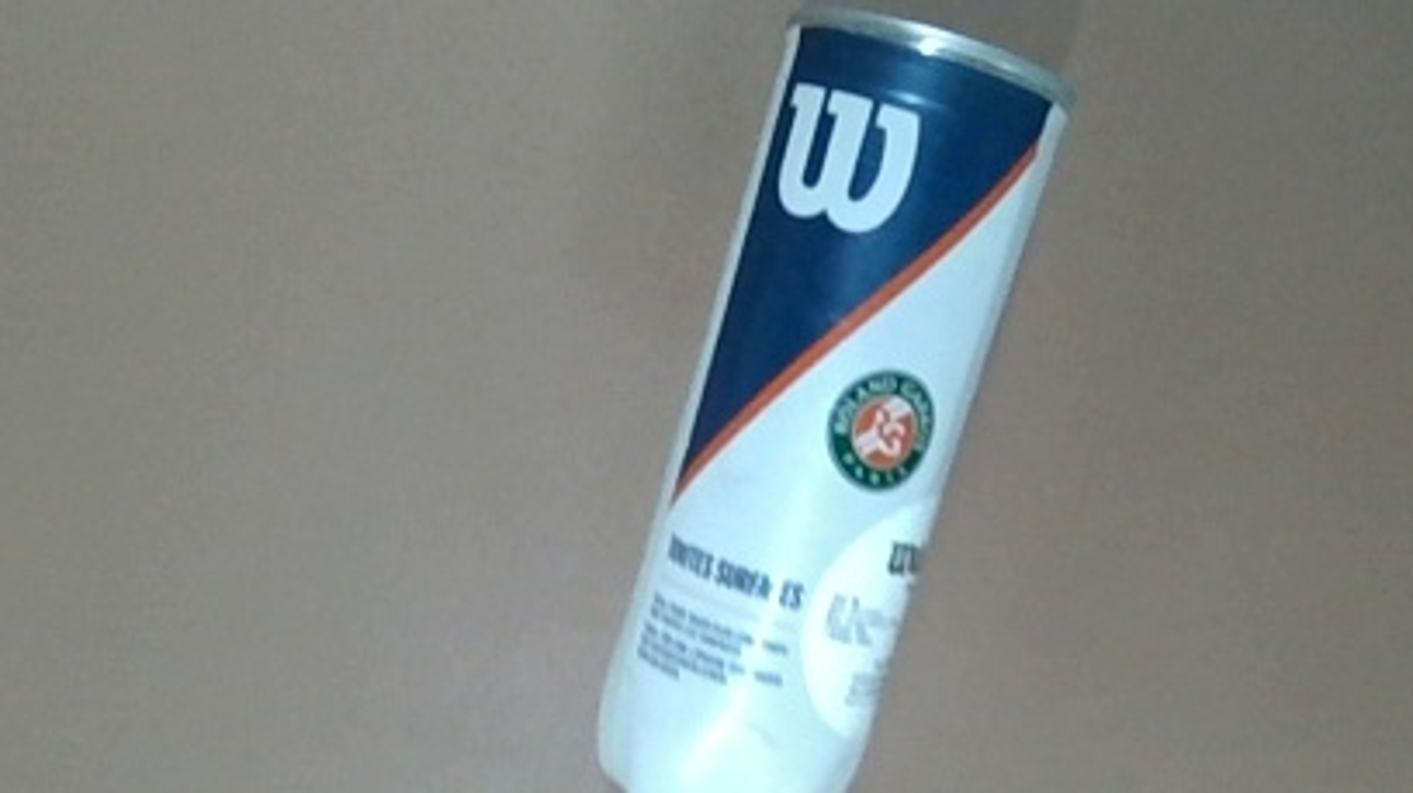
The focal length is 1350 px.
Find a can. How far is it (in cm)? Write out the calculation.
Position in the image: (822, 444)
Edges: (689, 392), (947, 474)
Size in pixels = √((947 − 689)² + (474 − 392)²) = 271 px
Real size ≈ 6.9 cm
Distance from the camera = focal length × real size ÷ size in pixels = 1350 × 6.9 ÷ 271 = 34.4 cm
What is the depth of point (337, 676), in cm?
41.7
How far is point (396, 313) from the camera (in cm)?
39.6
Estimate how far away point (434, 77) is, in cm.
38.2
